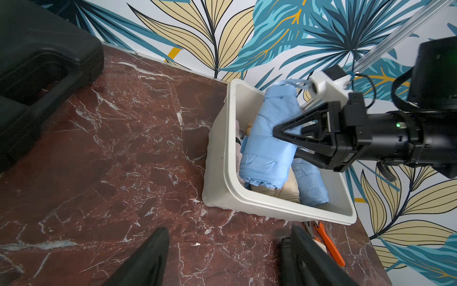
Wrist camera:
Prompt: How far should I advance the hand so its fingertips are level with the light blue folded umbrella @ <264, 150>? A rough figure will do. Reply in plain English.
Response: Around 15 cm forward.

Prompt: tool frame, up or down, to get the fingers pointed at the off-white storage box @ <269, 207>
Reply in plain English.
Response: You'd move down.

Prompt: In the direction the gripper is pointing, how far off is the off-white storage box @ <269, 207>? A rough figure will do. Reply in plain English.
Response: Looks like 9 cm.

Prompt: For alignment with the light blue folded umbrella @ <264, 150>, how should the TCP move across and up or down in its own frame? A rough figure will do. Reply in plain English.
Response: It's 5 cm right and 3 cm down.

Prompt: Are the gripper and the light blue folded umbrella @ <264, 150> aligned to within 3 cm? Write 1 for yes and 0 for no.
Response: 0

